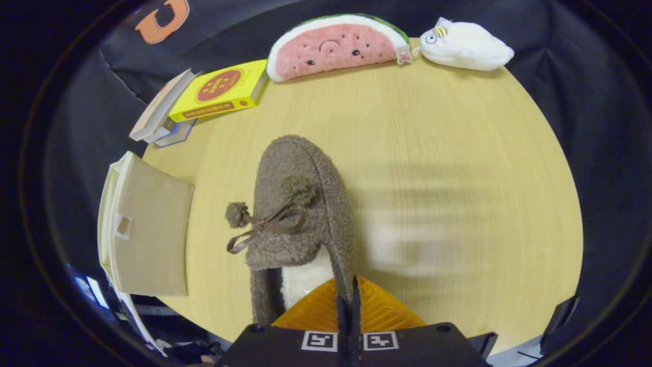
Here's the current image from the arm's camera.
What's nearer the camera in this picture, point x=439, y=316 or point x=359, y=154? point x=439, y=316
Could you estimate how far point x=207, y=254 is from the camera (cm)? 30.7
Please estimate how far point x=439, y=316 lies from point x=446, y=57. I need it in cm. 49.5
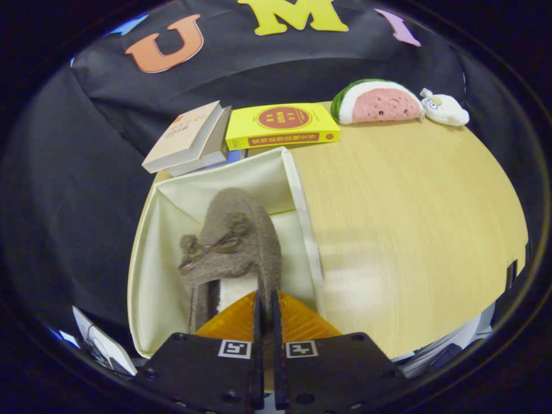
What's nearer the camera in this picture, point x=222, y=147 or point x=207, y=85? point x=222, y=147
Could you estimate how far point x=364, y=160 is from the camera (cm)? 37.0
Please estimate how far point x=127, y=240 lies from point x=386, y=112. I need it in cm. 113.5
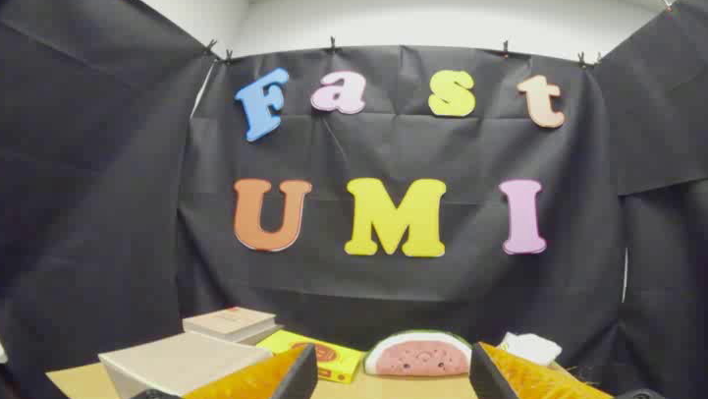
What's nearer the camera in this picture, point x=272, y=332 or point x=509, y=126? point x=272, y=332
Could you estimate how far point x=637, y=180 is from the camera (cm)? 80.7
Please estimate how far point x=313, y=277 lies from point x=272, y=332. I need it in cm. 30.1
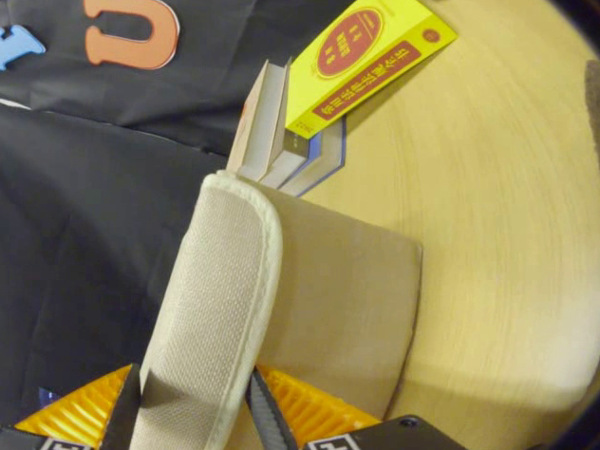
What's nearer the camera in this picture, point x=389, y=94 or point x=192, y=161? point x=389, y=94
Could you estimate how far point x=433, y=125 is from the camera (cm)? 26.7
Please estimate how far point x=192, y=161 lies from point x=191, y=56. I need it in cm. 43.2
